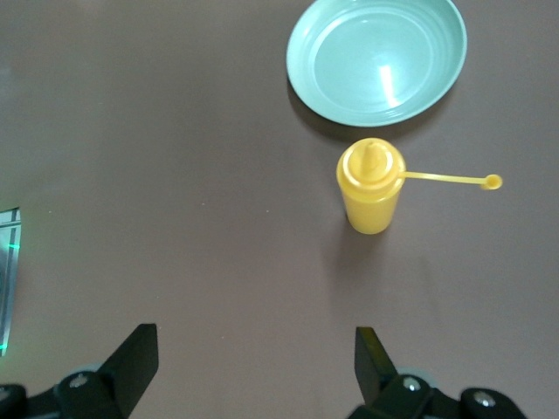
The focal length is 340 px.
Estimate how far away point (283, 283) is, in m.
0.371
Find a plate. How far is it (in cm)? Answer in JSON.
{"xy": [371, 63], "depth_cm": 40.3}
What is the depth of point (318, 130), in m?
0.405
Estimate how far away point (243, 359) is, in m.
0.362
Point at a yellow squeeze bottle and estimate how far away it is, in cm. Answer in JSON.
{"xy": [371, 174], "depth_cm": 22.3}
